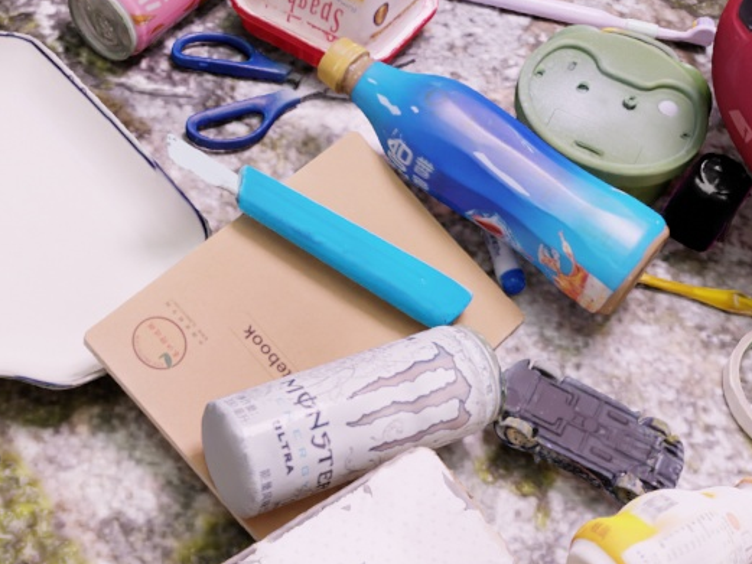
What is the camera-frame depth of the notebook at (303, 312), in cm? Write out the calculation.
Edges: (170, 446), (432, 215)
True size across the view ~ 18.5 cm
Size in pixels = sqrt((432 - 170)**2 + (446 - 215)**2) = 349 px
Focal length ~ 1320 px
Depth = focal length * true size / size in pixels = 1320 * 18.5 / 349 = 70.0 cm
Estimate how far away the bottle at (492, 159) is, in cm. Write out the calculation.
Edges: (326, 53), (641, 274)
True size across the view ~ 21.8 cm
Size in pixels = sqrt((641 - 326)**2 + (274 - 53)**2) = 385 px
Depth = focal length * true size / size in pixels = 1320 * 21.8 / 385 = 74.7 cm
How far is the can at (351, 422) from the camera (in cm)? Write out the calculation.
Edges: (205, 466), (500, 367)
True size across the view ~ 15.3 cm
Size in pixels = sqrt((500 - 205)**2 + (466 - 367)**2) = 311 px
Depth = focal length * true size / size in pixels = 1320 * 15.3 / 311 = 64.9 cm
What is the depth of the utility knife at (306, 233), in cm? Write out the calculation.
Edges: (167, 136), (459, 316)
True size across the view ~ 18.4 cm
Size in pixels = sqrt((459 - 167)**2 + (316 - 136)**2) = 343 px
Depth = focal length * true size / size in pixels = 1320 * 18.4 / 343 = 70.8 cm
